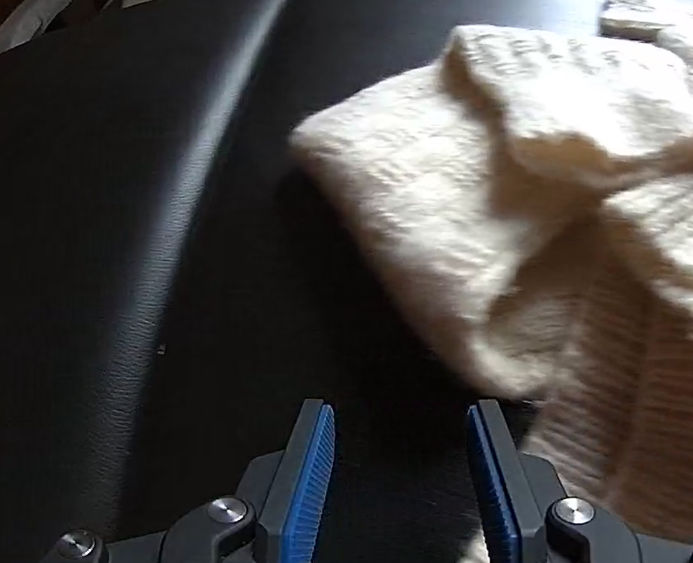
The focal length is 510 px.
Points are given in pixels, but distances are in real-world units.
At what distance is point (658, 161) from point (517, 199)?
0.155 feet

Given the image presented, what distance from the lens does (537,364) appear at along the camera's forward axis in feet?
0.461

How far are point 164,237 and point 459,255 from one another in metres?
0.148

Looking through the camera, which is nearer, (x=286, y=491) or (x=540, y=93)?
(x=286, y=491)

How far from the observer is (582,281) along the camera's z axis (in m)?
0.144

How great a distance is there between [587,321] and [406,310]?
54 mm

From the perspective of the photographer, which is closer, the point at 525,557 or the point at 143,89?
the point at 525,557

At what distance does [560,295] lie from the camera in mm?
146

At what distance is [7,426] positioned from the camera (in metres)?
0.188

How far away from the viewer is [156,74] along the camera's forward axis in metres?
0.309

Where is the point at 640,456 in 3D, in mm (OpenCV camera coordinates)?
(82, 50, 120)

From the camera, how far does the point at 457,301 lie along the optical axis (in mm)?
134

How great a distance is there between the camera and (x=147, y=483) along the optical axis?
0.549 ft

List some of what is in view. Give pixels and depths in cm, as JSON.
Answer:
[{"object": "black table", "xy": [37, 195], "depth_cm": 26.8}]

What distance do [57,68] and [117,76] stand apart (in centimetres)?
9.7

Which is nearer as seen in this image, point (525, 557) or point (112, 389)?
point (525, 557)

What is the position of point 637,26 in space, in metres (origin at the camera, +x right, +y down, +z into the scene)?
(0.154, -0.138, 0.216)

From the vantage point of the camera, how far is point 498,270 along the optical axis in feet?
0.451
